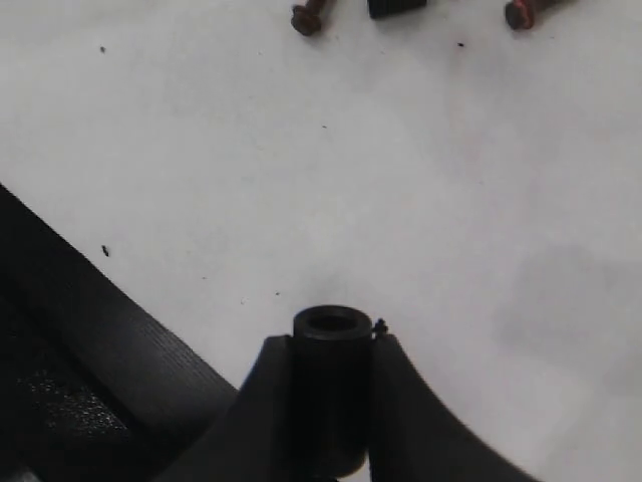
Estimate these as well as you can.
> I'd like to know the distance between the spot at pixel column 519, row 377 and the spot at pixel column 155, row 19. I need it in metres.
0.321
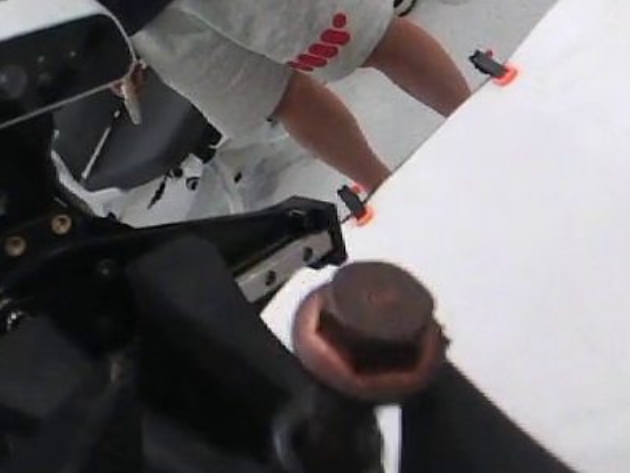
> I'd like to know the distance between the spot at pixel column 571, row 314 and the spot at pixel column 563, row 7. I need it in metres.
0.255
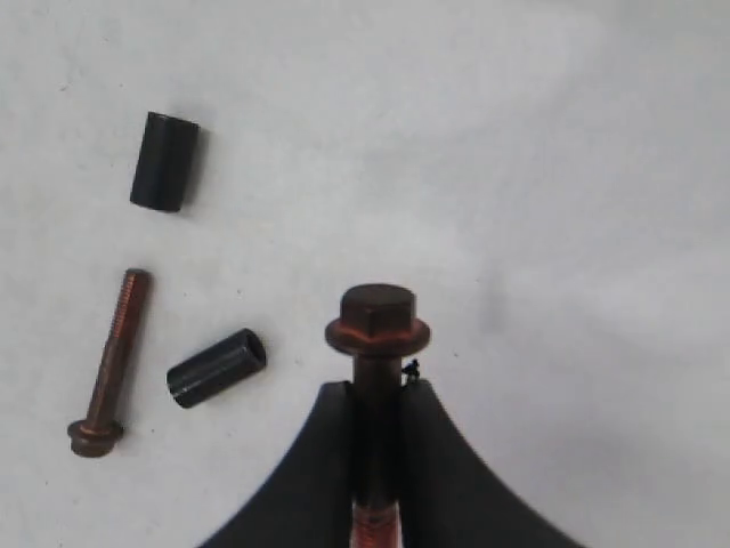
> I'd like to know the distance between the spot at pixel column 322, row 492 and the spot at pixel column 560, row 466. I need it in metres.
0.190
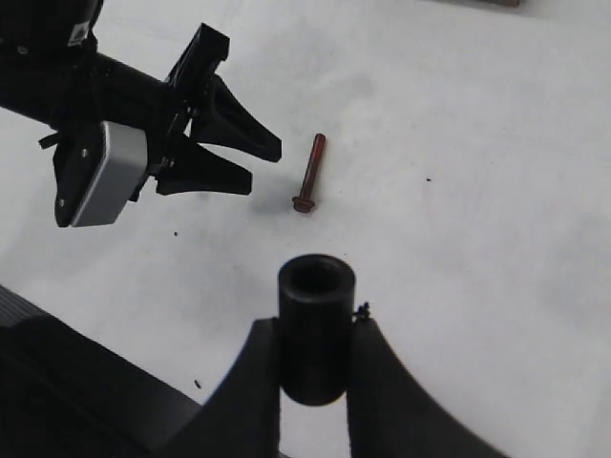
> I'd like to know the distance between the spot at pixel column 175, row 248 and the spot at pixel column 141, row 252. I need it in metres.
0.036
